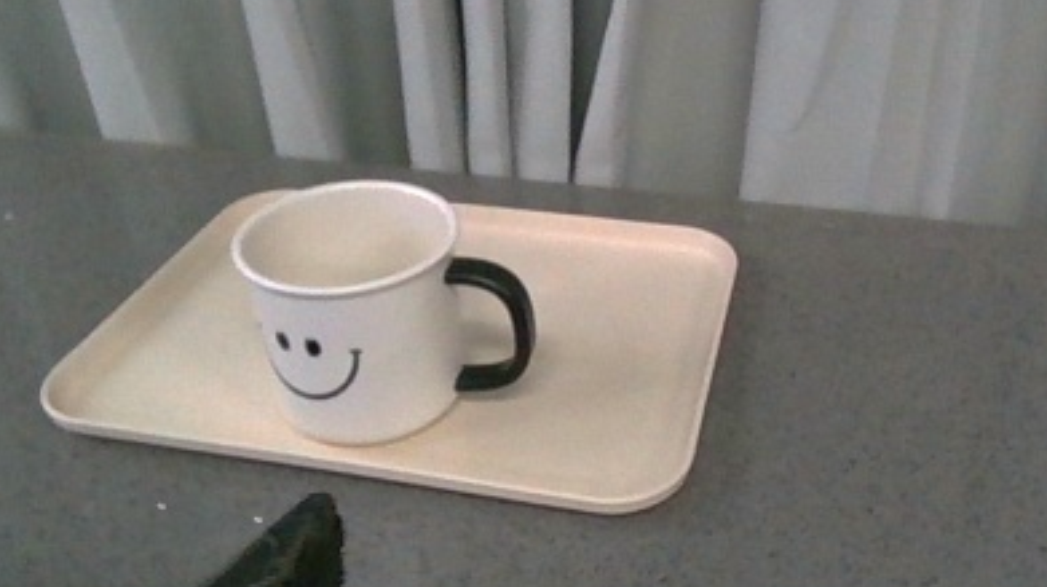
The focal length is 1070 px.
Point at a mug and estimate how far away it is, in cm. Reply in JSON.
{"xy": [386, 347], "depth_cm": 44.7}
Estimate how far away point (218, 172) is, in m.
0.720
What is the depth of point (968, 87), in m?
0.607
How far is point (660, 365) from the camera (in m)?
0.529
